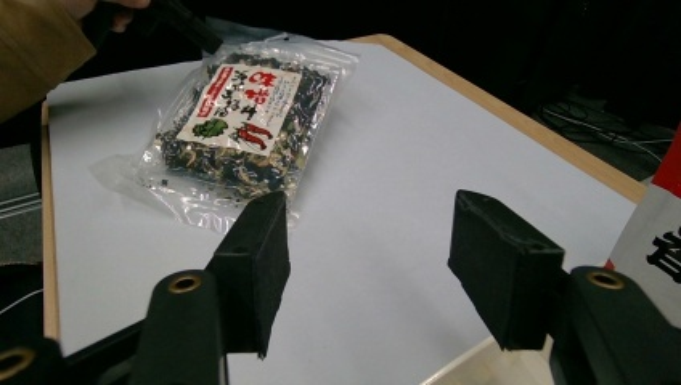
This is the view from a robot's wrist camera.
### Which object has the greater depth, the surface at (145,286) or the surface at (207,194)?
surface at (207,194)

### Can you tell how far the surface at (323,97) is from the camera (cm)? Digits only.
40.3

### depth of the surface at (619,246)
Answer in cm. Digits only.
22.2

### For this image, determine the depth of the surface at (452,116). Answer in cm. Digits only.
46.2

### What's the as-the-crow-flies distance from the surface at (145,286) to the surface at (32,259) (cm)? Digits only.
111.9

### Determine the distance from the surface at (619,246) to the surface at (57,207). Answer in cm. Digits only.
45.0

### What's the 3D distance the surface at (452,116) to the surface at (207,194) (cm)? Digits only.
32.0

